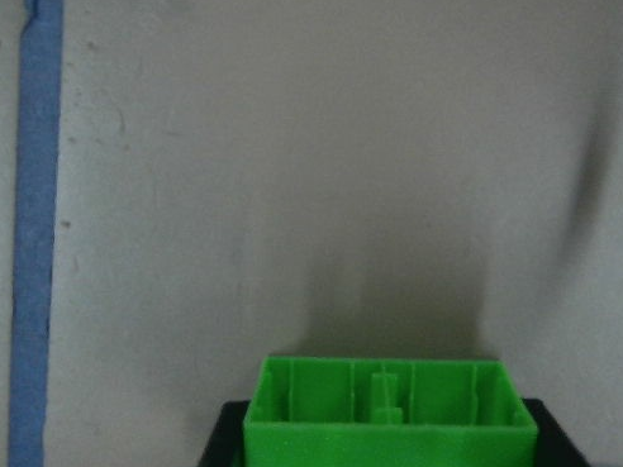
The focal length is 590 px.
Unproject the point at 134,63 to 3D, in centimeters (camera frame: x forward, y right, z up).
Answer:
(14.2, -4.2, 4.1)

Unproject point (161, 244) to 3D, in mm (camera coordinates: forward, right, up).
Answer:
(153, -39, -3)

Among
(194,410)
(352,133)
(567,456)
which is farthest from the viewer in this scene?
(194,410)

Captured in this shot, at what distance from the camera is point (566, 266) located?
0.482 ft

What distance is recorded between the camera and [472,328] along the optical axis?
15.3 centimetres

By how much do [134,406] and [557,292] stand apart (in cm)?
11.8

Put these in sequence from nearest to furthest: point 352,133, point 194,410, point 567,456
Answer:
point 567,456 → point 352,133 → point 194,410

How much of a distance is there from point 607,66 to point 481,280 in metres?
0.060

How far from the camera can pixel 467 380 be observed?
14.6 cm

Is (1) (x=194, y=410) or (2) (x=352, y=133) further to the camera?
(1) (x=194, y=410)

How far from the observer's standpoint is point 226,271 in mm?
154

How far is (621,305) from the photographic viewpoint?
0.488 ft

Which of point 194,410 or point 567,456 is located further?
point 194,410

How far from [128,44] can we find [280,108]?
3.9 centimetres

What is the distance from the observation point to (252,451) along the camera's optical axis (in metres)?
0.129

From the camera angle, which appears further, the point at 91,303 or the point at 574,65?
the point at 91,303

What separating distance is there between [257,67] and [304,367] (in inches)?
2.94

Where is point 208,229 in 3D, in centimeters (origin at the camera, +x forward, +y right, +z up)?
(15.1, -2.6, 0.1)

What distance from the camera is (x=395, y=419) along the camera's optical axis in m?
0.134

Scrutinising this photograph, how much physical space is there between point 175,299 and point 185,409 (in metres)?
0.032

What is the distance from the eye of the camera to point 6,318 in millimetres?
162

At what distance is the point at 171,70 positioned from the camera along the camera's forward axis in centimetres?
14.1
